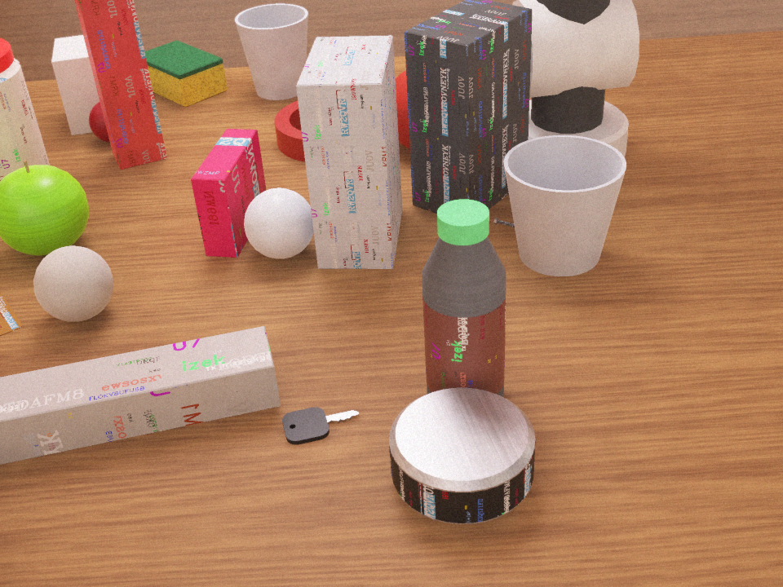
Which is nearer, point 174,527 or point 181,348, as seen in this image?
point 174,527

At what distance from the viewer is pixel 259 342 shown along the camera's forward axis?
631mm

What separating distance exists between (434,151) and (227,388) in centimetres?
28.6

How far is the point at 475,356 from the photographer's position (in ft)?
1.899

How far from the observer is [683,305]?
697mm

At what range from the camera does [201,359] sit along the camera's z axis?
0.619m

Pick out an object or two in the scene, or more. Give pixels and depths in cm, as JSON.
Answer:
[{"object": "ball", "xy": [73, 284], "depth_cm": 68.5}, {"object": "cup", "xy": [563, 216], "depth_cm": 69.2}]

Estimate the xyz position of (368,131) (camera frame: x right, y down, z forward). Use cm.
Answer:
(-1.7, -11.7, 68.6)

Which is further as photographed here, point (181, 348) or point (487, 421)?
point (181, 348)

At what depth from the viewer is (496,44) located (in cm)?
74.2

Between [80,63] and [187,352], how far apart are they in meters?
0.454

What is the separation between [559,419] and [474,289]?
11.6 cm

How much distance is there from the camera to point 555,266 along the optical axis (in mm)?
728

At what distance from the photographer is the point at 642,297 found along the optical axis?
708mm

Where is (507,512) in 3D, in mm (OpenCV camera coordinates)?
(66, 124, 541)

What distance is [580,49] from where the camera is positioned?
31.46 inches

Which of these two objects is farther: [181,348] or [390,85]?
[390,85]

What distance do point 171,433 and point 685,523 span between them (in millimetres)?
320
